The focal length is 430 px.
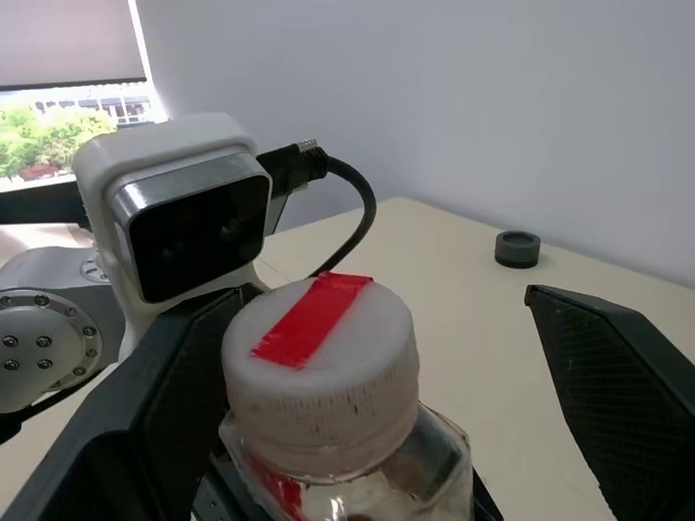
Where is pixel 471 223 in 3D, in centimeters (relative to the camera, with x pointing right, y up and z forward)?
(22.7, 6.6, 74.5)

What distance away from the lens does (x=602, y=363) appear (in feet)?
0.240

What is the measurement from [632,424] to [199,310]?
2.92 inches

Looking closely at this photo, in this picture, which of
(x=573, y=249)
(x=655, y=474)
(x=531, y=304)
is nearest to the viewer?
(x=655, y=474)

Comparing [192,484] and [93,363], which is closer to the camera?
[192,484]

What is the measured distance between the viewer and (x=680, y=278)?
54.0 cm

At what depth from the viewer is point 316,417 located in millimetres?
72

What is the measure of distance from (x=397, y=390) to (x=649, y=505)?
4.1cm

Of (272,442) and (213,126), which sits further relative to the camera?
(213,126)

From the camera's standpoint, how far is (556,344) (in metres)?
0.088

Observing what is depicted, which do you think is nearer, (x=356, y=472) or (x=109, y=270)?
(x=356, y=472)

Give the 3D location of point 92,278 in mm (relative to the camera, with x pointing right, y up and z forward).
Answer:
(-113, -8, 191)

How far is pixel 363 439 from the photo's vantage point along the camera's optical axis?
75mm

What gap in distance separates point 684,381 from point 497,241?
0.584m

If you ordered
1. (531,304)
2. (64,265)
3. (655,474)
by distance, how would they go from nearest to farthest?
(655,474) < (531,304) < (64,265)

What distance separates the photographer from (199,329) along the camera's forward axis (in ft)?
0.241

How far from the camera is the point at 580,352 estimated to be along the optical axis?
0.262 ft

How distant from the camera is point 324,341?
79mm

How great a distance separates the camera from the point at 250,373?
0.247 ft

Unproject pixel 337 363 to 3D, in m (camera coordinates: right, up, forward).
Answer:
(-0.001, -0.018, 0.074)

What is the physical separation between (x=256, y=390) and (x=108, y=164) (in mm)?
67

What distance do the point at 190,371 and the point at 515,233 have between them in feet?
2.029
